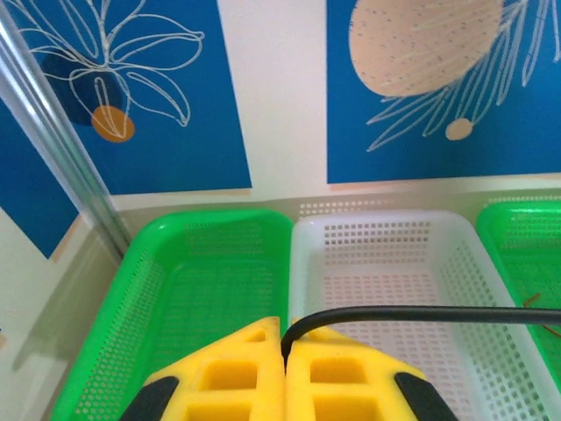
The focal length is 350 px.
Input: Distance of the white basket at x=386, y=263 from the lens? Use centimetres.
Output: 57.4cm.
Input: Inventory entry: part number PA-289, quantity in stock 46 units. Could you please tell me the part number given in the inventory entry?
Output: PA-289
Input: How far apart, point to point, are the surface at x=486, y=81 and the green basket at x=526, y=263? Use centimetres.
Output: 31.2cm.
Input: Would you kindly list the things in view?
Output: Yellow gripper, black cable, two green baskets, white basket, blue patterned panels, metal pole
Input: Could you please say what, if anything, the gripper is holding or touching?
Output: A black cable
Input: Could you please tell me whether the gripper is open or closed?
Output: Closed
